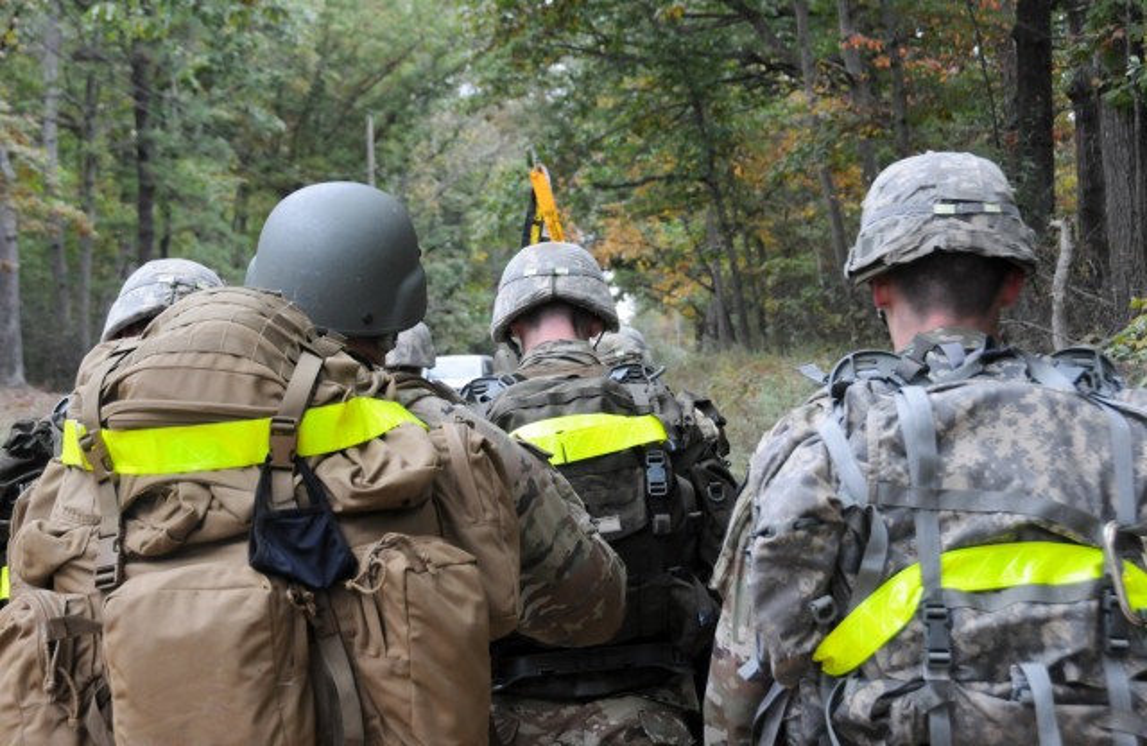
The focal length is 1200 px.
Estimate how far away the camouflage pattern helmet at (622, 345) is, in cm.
748.2
